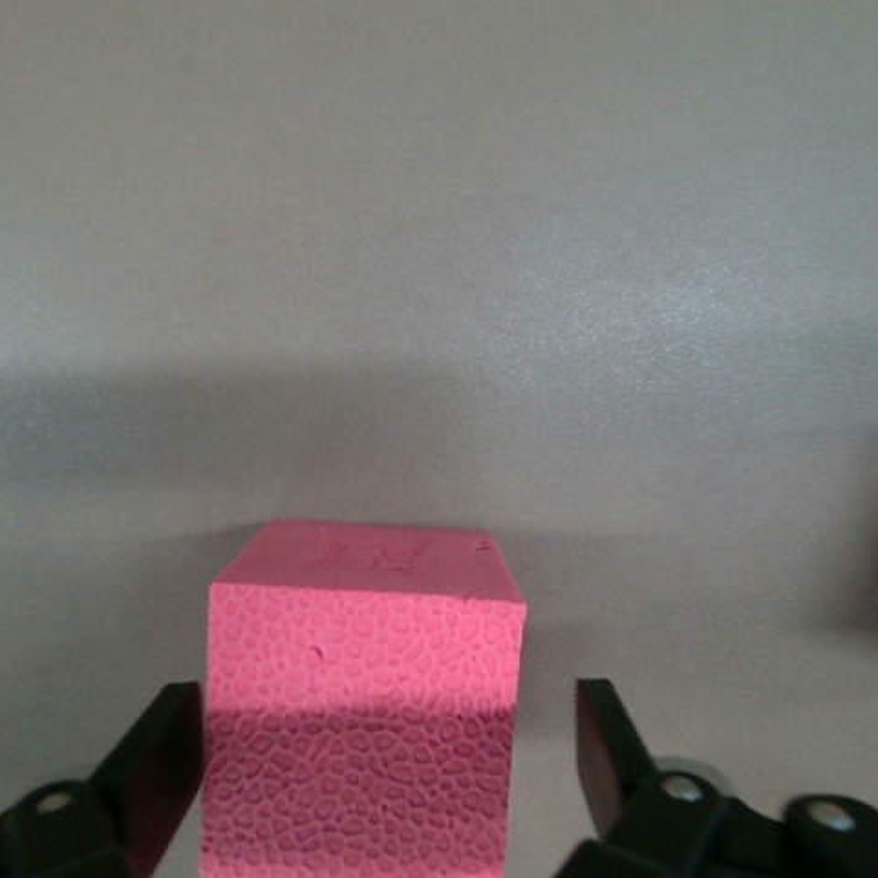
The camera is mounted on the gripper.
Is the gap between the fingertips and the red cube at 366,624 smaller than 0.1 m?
Yes

